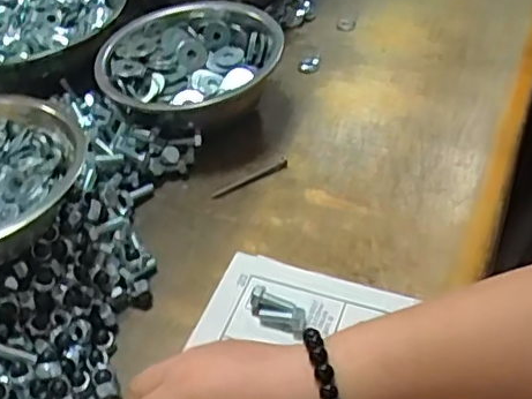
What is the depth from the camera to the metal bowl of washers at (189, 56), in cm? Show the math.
Edges: (93, 65), (278, 64)
Actual span across the view ≈ 17.8 cm
Span in the image = √((278 − 93)² + (65 − 64)²) = 185 px
Focal length ≈ 660 px
Depth = focal length × actual span ÷ span in the image = 660 × 17.8 ÷ 185 = 63.5 cm
